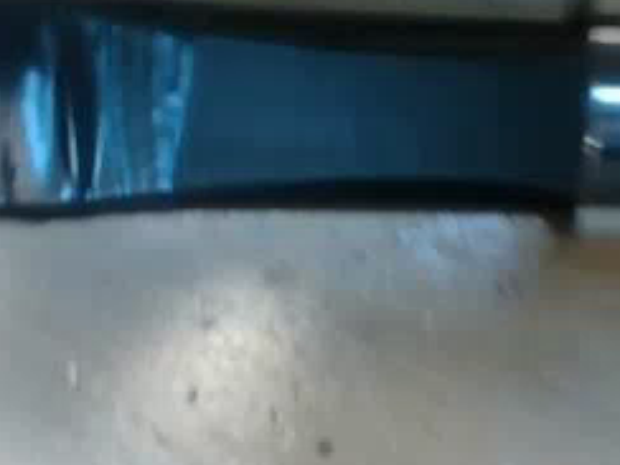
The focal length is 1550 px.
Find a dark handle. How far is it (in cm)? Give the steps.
Pixel: (72, 100)
Edge pixels: (252, 11), (252, 202)
Size in pixels = 202 - 11 = 191 px
Real size ≈ 2.1 cm
Depth = focal length * real size / size in pixels = 1550 * 2.1 / 191 = 17.0 cm
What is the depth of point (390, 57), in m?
0.164
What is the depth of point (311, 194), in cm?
17.0
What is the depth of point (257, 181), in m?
0.170
